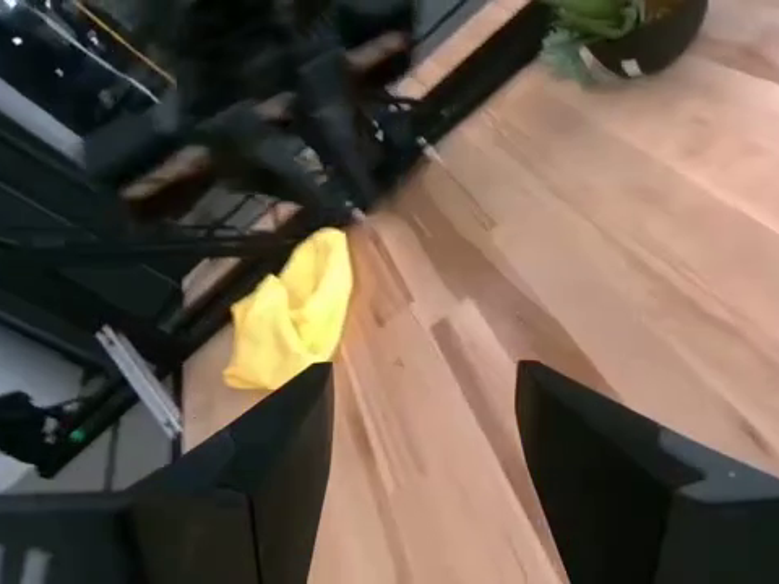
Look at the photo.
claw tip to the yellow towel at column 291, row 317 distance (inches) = 17.4
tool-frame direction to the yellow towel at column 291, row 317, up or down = down
